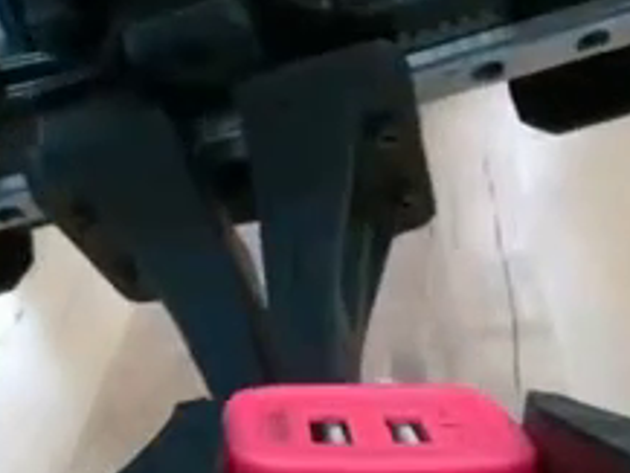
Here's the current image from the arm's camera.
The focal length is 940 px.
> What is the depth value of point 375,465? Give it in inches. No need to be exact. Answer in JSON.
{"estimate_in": 3}
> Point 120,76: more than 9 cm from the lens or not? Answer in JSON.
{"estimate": true}
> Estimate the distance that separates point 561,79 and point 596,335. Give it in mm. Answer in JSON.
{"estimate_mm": 83}
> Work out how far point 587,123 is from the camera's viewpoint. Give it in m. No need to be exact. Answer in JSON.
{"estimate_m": 0.21}
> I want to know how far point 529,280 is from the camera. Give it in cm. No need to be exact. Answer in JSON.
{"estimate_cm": 28}
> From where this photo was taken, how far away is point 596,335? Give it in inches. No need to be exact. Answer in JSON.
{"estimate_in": 10}
